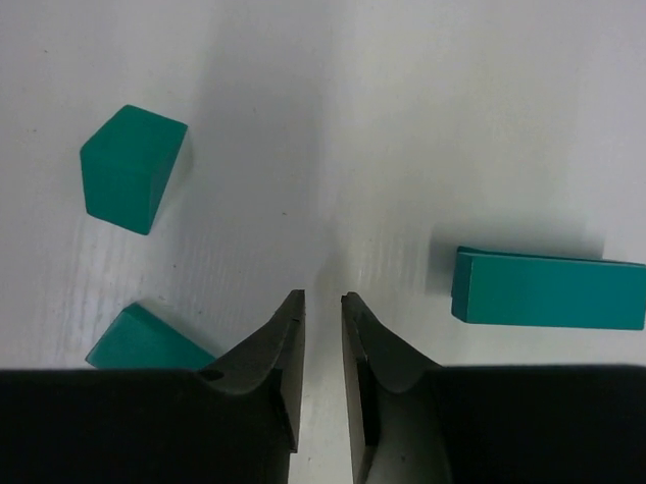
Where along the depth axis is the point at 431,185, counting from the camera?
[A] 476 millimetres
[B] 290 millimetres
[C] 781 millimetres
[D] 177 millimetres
[D]
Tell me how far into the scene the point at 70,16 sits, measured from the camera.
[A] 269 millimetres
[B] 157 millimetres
[B]
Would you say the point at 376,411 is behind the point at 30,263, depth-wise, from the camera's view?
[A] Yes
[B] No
[B]
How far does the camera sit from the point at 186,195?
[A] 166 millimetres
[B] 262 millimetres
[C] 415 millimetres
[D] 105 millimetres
[A]
